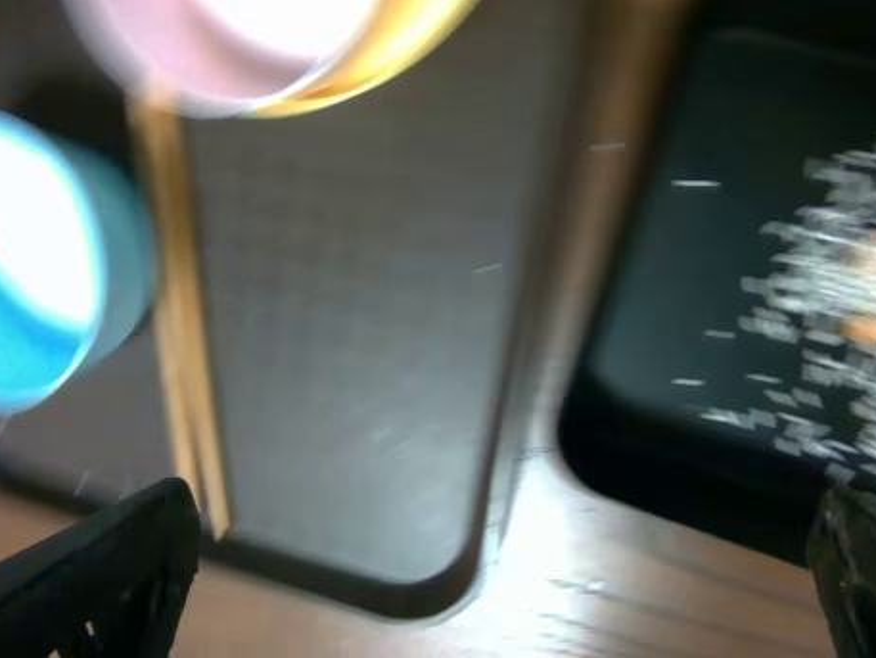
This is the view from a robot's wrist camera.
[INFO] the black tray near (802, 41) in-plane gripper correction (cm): right: 11 / up: 7
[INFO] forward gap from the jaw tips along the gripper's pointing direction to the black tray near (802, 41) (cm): 17
